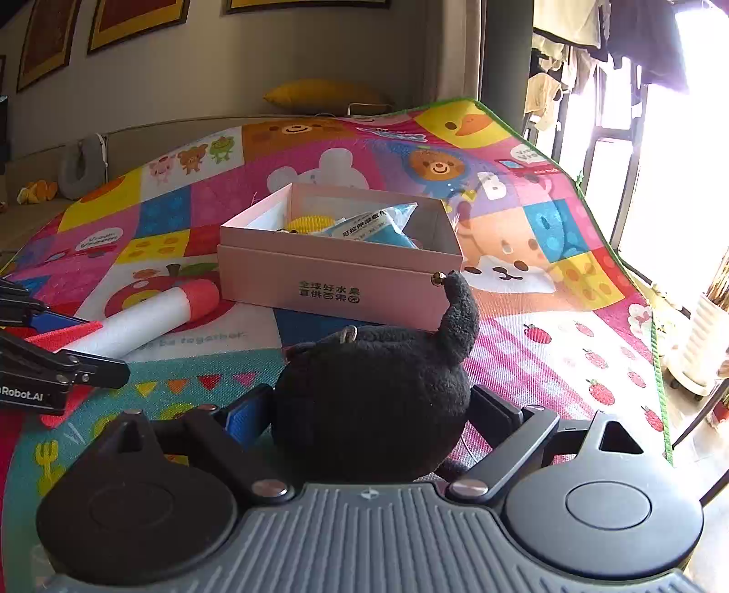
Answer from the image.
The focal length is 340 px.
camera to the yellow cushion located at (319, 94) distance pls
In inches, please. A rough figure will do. approx. 37 in
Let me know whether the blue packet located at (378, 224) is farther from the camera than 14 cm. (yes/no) yes
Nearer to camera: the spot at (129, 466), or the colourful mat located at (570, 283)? the spot at (129, 466)
